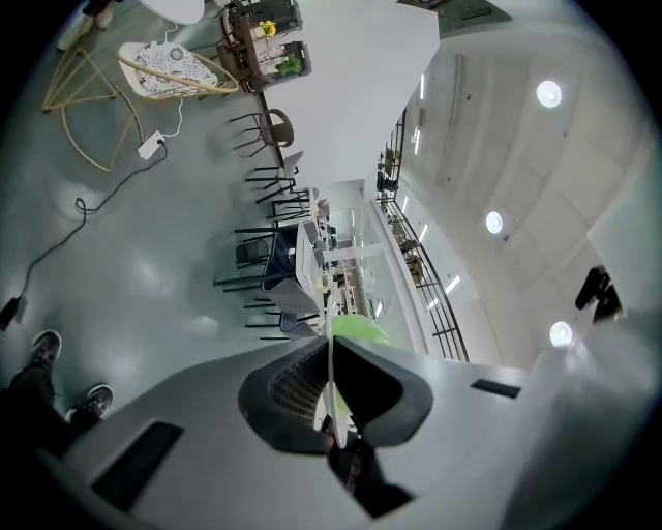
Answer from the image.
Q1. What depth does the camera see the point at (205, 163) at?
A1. Its depth is about 103.3 cm.

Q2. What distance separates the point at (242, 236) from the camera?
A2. Maybe 160.8 cm.

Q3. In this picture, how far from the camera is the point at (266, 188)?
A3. It's about 232.8 cm away.

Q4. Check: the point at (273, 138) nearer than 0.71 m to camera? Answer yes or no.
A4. no

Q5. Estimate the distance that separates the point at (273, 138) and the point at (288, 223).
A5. Roughly 182.8 cm.

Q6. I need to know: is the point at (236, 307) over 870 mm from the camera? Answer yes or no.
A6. yes

